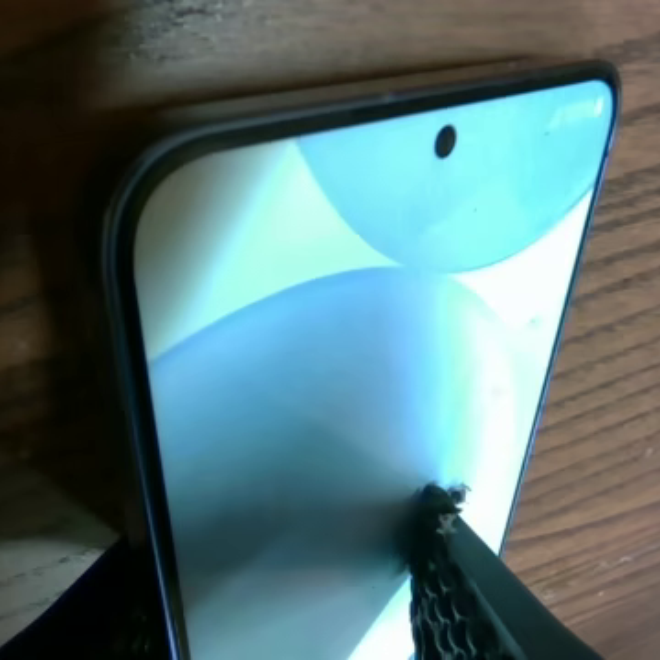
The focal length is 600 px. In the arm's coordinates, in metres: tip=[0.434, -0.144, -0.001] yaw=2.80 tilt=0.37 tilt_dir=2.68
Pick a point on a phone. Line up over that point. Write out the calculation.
Phone: pixel (347, 231)
Where the gripper would land: (266, 541)
Gap right in the image ≈ 0.008 m
Gap up in the image ≈ 0.052 m
Image right, in the arm's axes = (cos(yaw), sin(yaw)) = (cos(2.80), sin(2.80)) = (-0.942, 0.335)
Image up, in the arm's axes = (-sin(yaw), cos(yaw)) = (-0.335, -0.942)
Move = gap right * image right + gap up * image up = 0.008 * (-0.942, 0.335) + 0.052 * (-0.335, -0.942) = (-0.025, -0.046) m
Goal = tip + move = (0.434, -0.144) + (-0.025, -0.046) = (0.409, -0.190) m
Distance to move = sqrt((-0.025)^2 + (-0.046)^2) = 0.052 m
Lined up before moving (within 0.02 m)? 0.052 >= 0.02, so no
